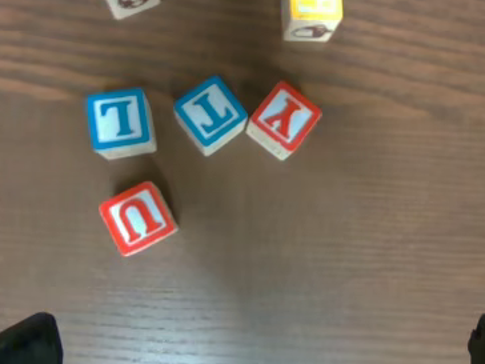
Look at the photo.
If the camera photo were rotated 360 degrees, which side of the blue block at pixel [209, 114] would the yellow block at pixel [313, 4] appear on: right or left? Answer in JSON. Answer: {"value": "right"}
If the yellow block at pixel [313, 4] slides right in the image, does the sideways gap between it and the blue block at pixel [209, 114] get smaller? Answer in JSON. Answer: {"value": "no"}
